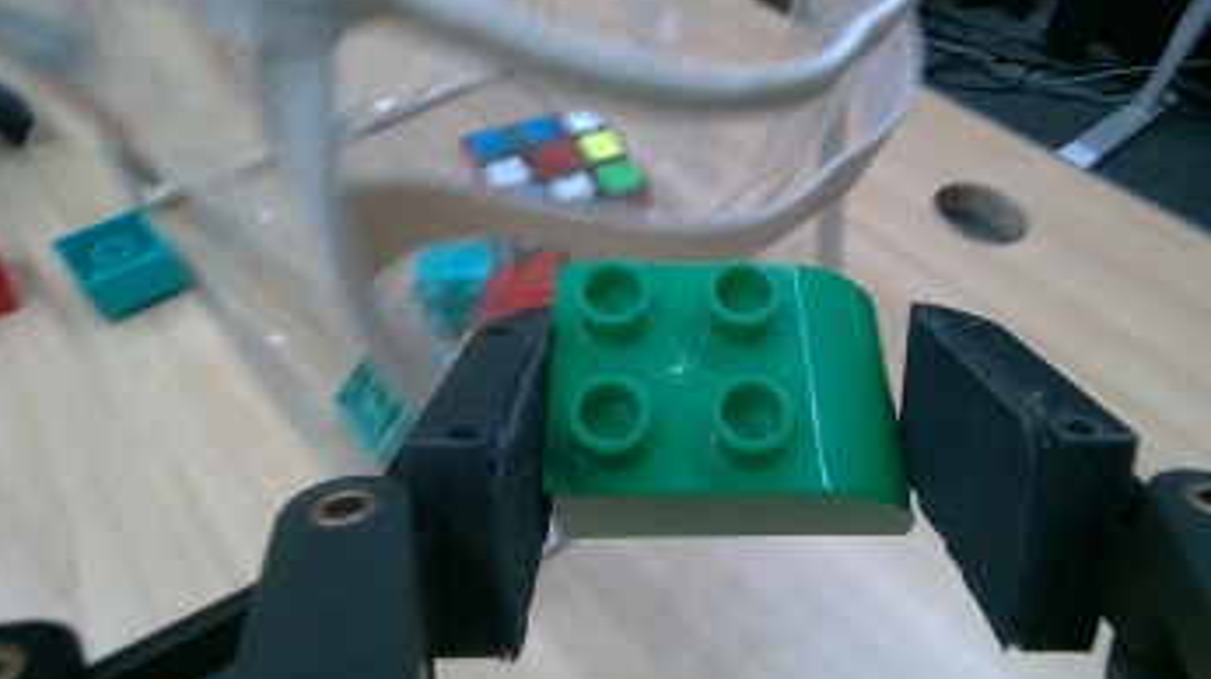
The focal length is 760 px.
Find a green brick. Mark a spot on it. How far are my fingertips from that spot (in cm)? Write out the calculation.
Where the fingertips would meet: at (727, 352), depth ≈ 11.2 cm
Green brick: at (722, 411), depth ≈ 8.6 cm
Forward = object depth − fingertip depth = 8.6 − 11.2 = -2.6 cm
Right of the fingertips ≈ -0.3 cm
Down from the fingertips ≈ 0.5 cm
Straight-line distance = √(forward² + right² + down²) = √((-2.6)² + (-0.3)² + 0.5²) = 2.7 cm
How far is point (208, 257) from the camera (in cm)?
31.9
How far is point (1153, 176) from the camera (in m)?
1.616
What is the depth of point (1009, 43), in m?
1.968
